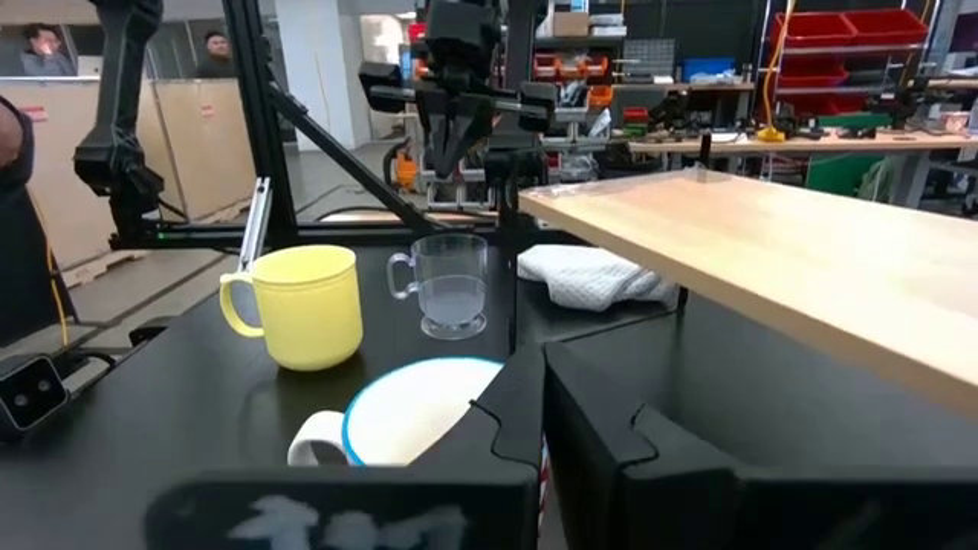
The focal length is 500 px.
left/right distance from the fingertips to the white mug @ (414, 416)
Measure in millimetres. left: 46
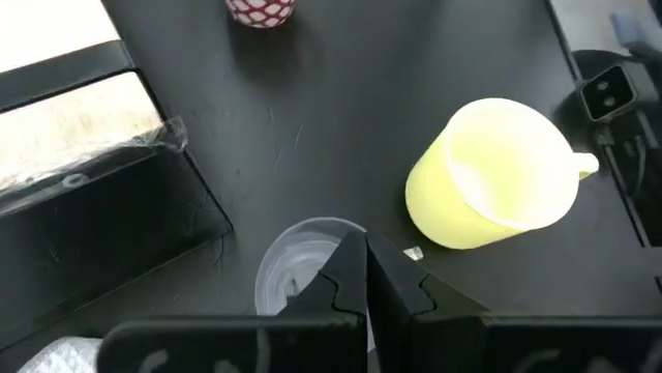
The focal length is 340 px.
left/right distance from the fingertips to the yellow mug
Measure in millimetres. right: 115
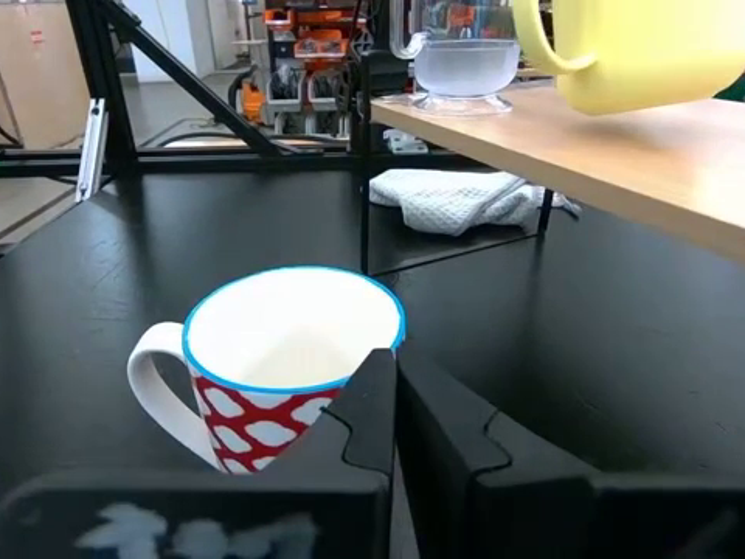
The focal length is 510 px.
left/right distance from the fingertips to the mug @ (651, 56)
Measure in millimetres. right: 127
